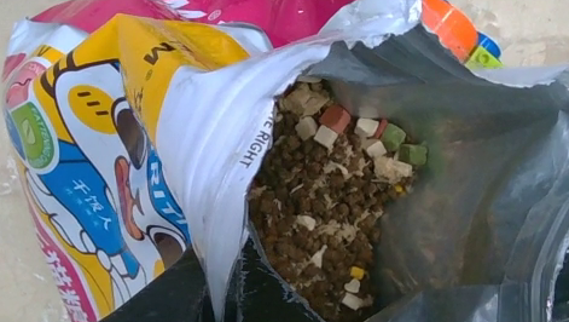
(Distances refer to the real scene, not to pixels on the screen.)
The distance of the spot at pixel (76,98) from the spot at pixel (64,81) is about 0.9 centimeters.
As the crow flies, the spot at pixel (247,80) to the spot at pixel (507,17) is 38.9 centimeters.
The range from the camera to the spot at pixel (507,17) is 43.3 centimeters.
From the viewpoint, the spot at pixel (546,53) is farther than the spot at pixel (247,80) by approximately 33.1 centimeters.
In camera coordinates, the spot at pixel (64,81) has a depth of 17.4 centimeters.
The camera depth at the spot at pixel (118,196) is 17.3 centimeters.
